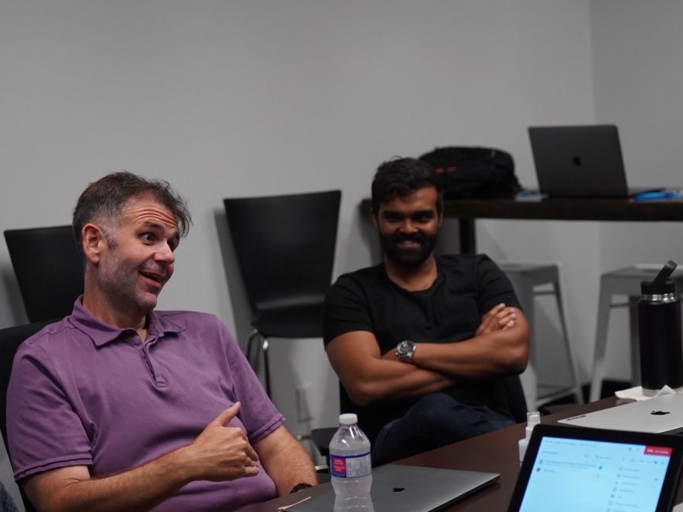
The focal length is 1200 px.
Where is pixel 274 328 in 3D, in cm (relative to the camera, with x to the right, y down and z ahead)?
(-24, 26, 434)

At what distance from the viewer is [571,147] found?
4.39 meters

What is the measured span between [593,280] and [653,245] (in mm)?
371

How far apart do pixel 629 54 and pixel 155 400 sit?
4.10 m

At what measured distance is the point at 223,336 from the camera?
8.53ft

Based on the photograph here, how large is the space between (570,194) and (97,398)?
2.57 metres

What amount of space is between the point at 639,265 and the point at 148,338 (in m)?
3.85

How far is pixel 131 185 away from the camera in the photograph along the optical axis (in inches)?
101

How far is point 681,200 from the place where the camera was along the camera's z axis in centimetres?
404

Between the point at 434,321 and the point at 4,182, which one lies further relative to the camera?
the point at 4,182

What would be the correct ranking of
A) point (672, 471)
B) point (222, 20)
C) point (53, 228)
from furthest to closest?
point (222, 20) > point (53, 228) > point (672, 471)

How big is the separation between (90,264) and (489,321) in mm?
1124

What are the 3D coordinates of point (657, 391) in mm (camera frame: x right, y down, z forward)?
(662, 284, 2473)

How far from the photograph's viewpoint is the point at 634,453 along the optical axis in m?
1.56

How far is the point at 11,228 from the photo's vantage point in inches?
153

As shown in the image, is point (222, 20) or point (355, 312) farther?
point (222, 20)

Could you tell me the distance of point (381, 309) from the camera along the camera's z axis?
3.19 meters

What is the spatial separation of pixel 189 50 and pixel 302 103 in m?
0.56

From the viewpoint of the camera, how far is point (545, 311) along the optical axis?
5.68 metres

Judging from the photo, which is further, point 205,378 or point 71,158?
point 71,158

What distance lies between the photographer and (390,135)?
505cm

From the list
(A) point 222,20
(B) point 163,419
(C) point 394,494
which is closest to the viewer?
(C) point 394,494

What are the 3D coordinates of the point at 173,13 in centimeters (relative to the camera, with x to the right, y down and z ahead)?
(-60, -86, 432)
